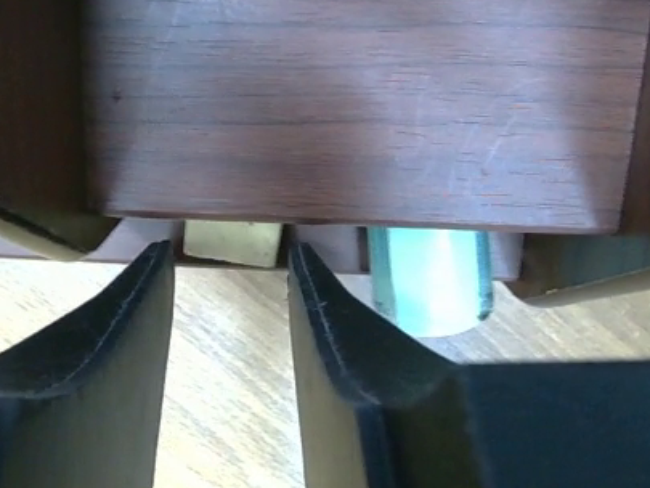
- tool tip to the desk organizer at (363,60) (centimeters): 6
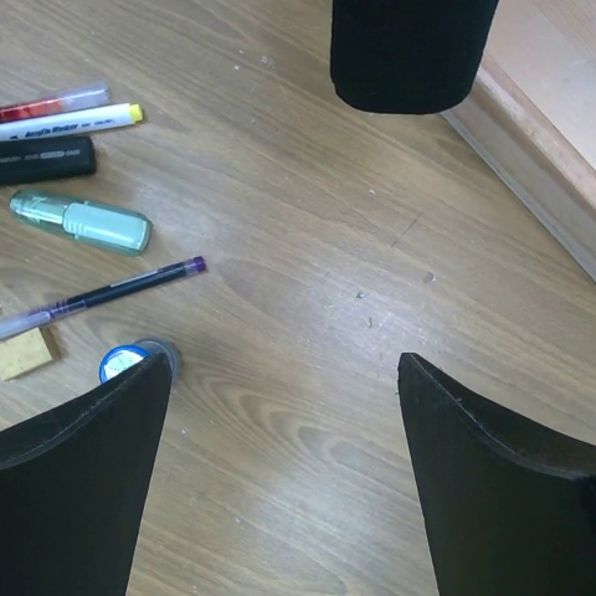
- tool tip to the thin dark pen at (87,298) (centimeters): 20
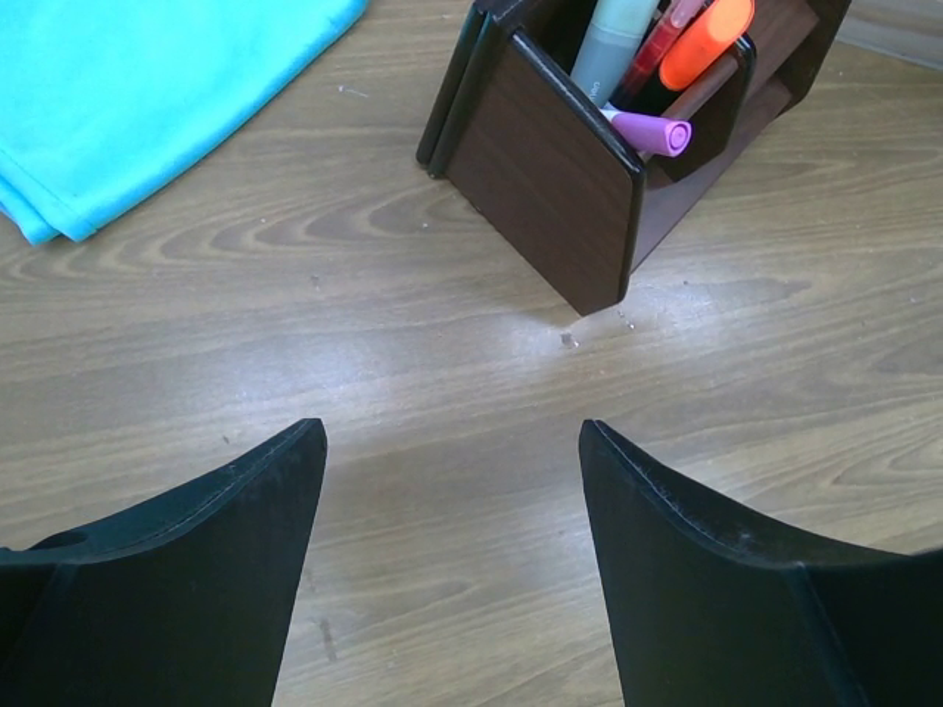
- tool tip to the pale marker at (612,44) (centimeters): 18
